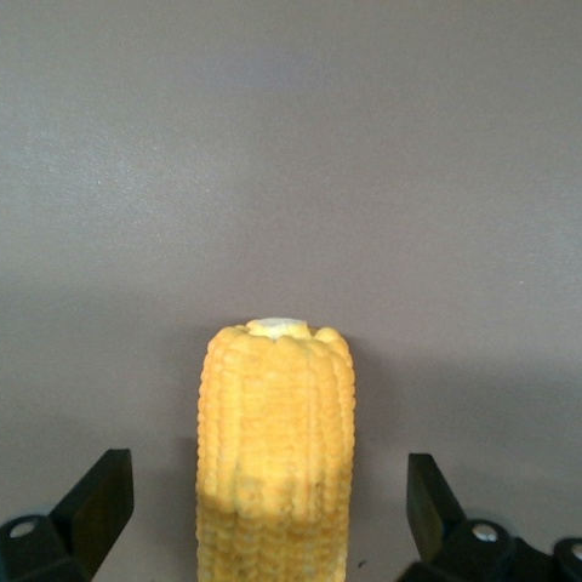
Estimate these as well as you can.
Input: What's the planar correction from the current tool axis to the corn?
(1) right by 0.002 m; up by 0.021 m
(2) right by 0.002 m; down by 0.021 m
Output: 1
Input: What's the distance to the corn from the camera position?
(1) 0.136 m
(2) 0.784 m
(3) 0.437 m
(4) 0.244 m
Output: 1
